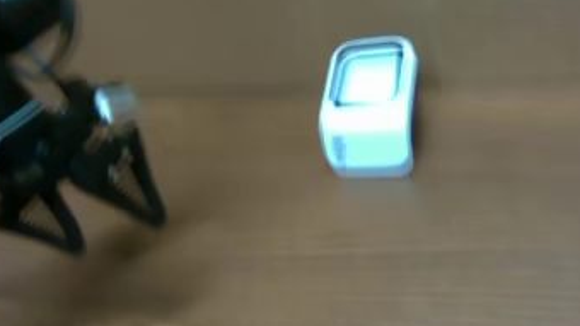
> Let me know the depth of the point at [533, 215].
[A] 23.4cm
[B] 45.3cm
B
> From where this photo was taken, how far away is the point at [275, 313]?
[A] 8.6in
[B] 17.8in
B
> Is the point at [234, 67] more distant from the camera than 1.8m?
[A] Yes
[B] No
B
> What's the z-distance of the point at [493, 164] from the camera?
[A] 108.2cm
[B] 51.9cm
B
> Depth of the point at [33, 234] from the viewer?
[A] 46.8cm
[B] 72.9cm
A
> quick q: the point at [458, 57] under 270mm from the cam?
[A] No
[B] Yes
A
